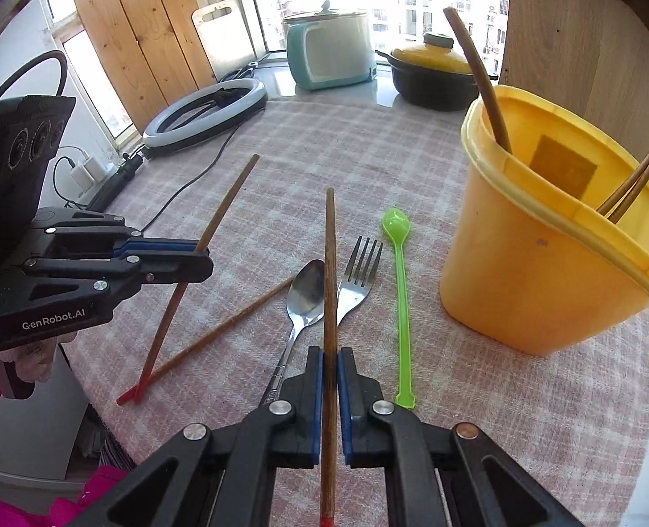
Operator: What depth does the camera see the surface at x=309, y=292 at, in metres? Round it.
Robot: 0.21 metres
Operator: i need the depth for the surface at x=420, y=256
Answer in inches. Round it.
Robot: 9 inches
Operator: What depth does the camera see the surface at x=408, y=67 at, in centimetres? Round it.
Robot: 32 centimetres
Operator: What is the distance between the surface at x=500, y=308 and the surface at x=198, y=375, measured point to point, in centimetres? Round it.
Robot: 22 centimetres
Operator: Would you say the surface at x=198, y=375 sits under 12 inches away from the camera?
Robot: Yes
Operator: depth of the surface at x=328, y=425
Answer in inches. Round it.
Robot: 4 inches
